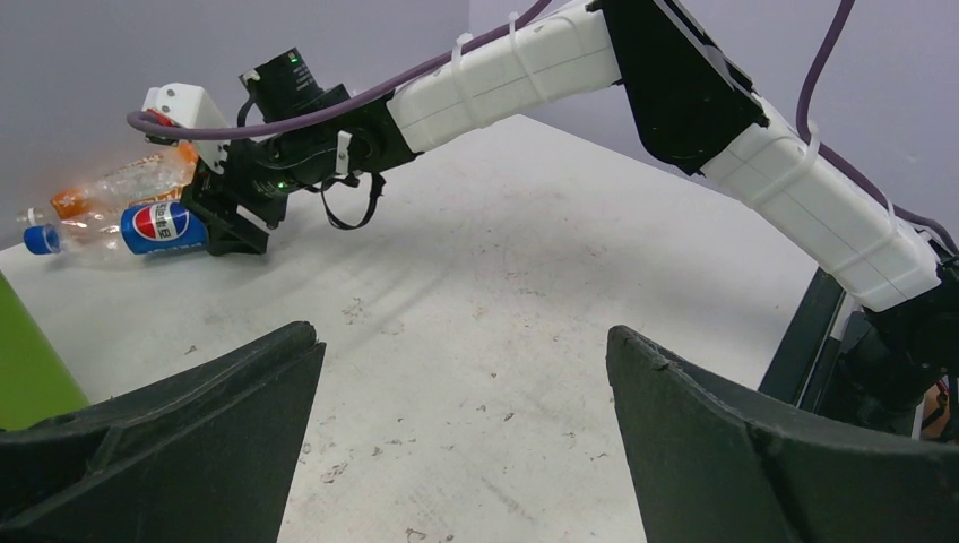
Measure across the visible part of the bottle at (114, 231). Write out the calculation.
Physical span: about 5.3 cm
Endpoints: (111, 212), (118, 257)
Apparent span = sqrt((118 - 111)^2 + (257 - 212)^2) = 46 px
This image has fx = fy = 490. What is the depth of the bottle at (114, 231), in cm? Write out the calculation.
Depth = focal length * physical span / apparent span = 490 * 5.3 / 46 = 56.5 cm
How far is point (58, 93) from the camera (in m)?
0.515
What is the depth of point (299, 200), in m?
0.640
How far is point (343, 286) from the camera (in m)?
0.526
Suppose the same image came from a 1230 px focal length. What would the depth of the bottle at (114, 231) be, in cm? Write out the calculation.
Depth = focal length * physical span / apparent span = 1230 * 5.3 / 46 = 141.7 cm
